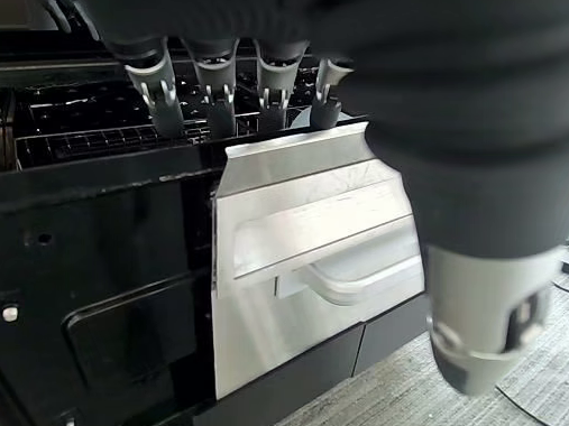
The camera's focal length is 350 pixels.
Question: what is distance of the point at 515,211 to the camera
(Unit: m) Format: JSON
Answer: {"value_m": 0.059}

Question: Give me the range from the camera to the point at 373,411. (Unit: m) Format: JSON
Answer: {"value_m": 0.683}

Question: Estimate depth: the point at 520,353. (Unit: m) Format: JSON
Answer: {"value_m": 0.074}

